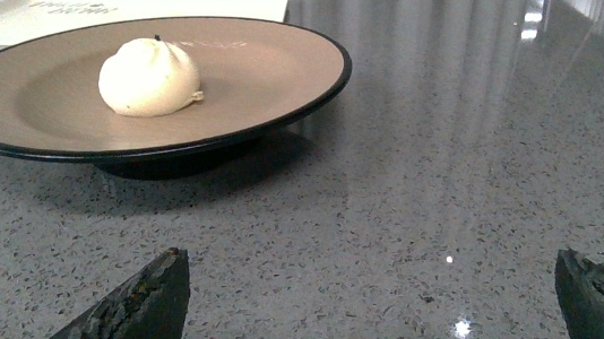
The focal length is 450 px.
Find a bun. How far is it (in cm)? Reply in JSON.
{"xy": [151, 77], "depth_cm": 24.8}
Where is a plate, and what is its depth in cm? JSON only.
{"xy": [282, 67], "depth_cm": 31.5}
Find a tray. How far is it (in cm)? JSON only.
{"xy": [101, 8], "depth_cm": 59.1}
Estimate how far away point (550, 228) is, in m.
0.216
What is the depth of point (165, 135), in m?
0.240
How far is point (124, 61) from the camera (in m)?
0.248
